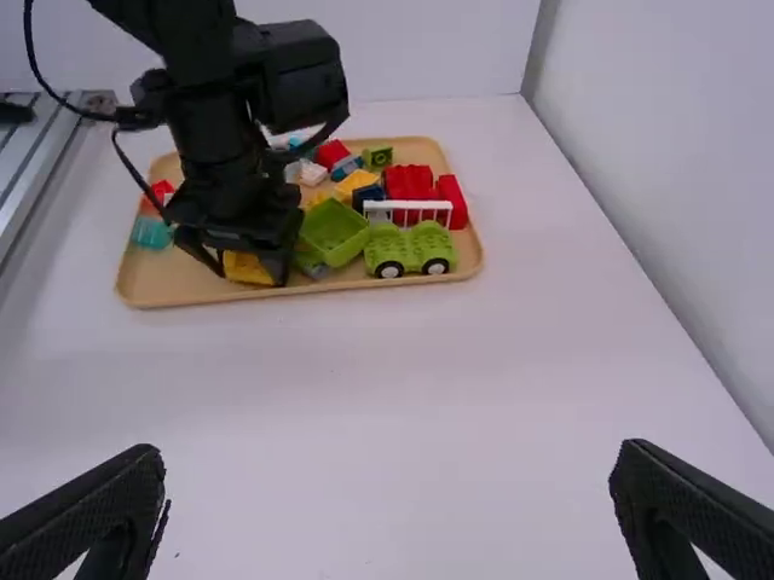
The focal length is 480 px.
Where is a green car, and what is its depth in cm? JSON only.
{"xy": [396, 253], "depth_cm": 48.5}
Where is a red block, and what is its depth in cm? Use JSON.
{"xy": [450, 192], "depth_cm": 54.1}
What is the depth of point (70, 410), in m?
0.393
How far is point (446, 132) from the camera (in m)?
0.695
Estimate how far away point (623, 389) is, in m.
0.421
